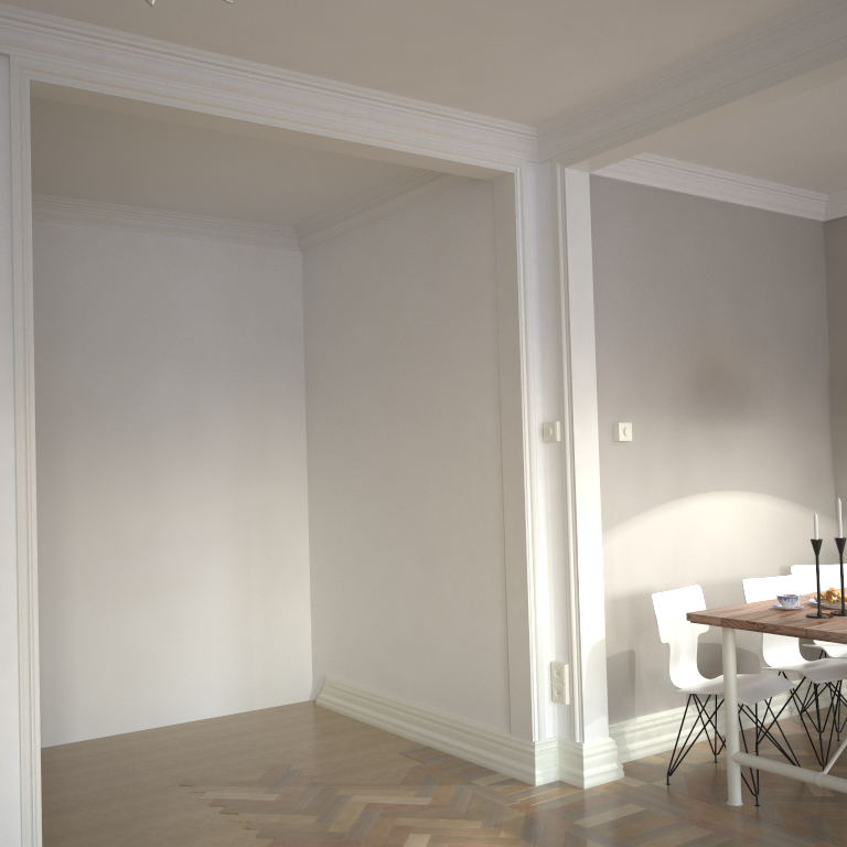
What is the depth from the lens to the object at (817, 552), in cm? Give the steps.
Edges: (817, 514), (812, 617)
True size across the line of sight ≈ 38.6 cm
Apparent size = sqrt((817 - 812)^2 + (617 - 514)^2) = 103 px
Focal length ≈ 980 px
Distance from the camera = focal length * true size / apparent size = 980 * 38.6 / 103 = 367.3 cm
